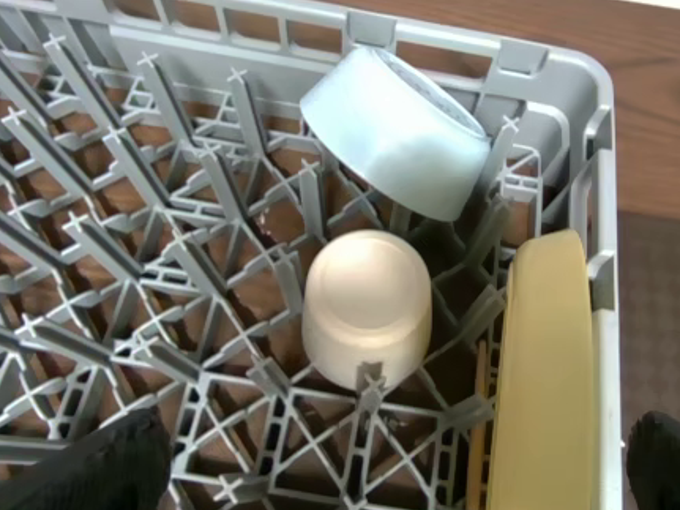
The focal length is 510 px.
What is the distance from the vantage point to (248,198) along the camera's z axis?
35.6 cm

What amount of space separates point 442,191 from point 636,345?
0.593 ft

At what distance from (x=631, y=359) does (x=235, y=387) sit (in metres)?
0.255

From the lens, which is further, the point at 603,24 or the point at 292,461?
the point at 603,24

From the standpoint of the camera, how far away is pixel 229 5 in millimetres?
316

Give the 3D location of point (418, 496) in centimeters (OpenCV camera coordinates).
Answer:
(4.5, 13.7, 28.4)

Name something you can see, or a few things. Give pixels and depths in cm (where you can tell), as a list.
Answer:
- yellow plate (540, 387)
- small white cup (365, 310): 22.8 cm
- light blue bowl (398, 109): 25.3 cm

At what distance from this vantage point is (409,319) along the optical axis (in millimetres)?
226

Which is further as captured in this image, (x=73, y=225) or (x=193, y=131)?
(x=193, y=131)

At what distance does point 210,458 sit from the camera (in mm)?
295

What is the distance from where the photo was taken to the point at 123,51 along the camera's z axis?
0.371 metres

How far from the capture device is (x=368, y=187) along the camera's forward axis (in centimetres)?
36.2

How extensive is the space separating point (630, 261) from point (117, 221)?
0.351 m

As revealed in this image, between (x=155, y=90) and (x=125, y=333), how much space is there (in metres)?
0.148

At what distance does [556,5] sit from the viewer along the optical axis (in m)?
0.447

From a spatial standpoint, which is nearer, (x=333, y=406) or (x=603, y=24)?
(x=333, y=406)

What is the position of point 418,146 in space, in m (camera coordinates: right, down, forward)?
(0.040, -0.055, 0.257)

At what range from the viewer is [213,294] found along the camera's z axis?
0.321m
